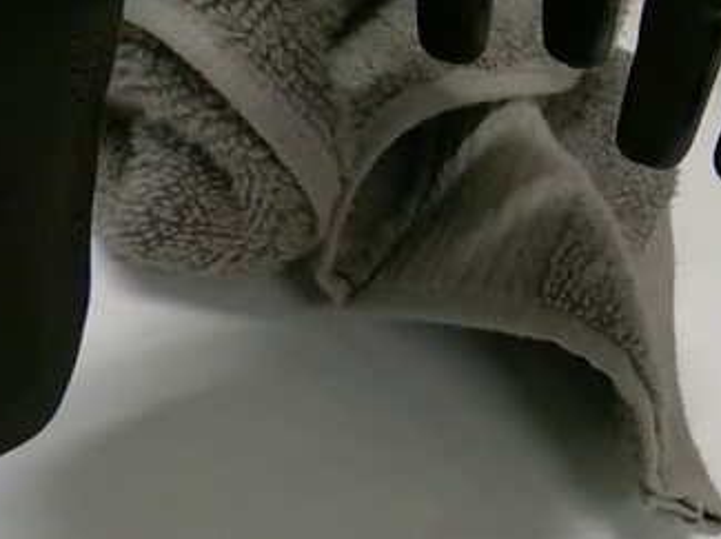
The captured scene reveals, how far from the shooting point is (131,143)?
0.564ft

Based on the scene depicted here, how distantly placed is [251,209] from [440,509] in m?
0.067

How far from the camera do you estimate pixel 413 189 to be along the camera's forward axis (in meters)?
0.194

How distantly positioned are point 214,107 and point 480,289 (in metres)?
0.061

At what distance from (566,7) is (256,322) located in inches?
3.27

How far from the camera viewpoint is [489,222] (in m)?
0.181

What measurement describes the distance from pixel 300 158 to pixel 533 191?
0.049 meters

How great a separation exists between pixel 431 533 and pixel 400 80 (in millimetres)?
94

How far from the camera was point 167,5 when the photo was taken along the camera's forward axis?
0.534ft

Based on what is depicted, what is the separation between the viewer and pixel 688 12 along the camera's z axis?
0.424ft

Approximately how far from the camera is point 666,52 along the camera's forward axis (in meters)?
0.136

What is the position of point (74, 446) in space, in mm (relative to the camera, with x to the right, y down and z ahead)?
(-46, 29, 143)

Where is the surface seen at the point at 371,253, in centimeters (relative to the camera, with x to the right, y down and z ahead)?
(0.3, -0.3, 19.1)

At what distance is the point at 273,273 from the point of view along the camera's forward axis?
188 mm

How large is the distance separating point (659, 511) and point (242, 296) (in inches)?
3.70

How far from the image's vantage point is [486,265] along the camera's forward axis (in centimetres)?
17.6

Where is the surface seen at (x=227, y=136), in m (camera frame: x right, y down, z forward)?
(-0.024, -0.024, 0.166)

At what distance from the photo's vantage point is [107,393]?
0.502 ft
